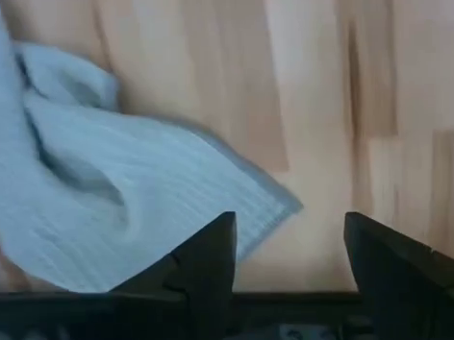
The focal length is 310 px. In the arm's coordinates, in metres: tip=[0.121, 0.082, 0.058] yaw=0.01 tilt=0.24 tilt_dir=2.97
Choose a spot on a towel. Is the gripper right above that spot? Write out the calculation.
Towel: pixel (98, 182)
Spot straight below the gripper: (317, 168)
Offset right in the picture ≈ -0.116 m
Offset up in the picture ≈ -0.008 m
Picture right, in the arm's axes = (cos(yaw), sin(yaw)) = (cos(0.01), sin(0.01)) = (1.000, 0.010)
Picture up, in the arm's axes = (-sin(yaw), cos(yaw)) = (-0.010, 1.000)
Move = offset right × picture right + offset up × picture up = -0.116 × (1.000, 0.010) + (-0.008) × (-0.010, 1.000) = (-0.116, -0.009) m
Goal = tip + move = (0.121, 0.082) + (-0.116, -0.009) = (0.005, 0.073) m
Length of the move = √((-0.116)² + (-0.009)²) = 0.116 m
Lined up (within 0.02 m)? 0.116 ≥ 0.02, so no
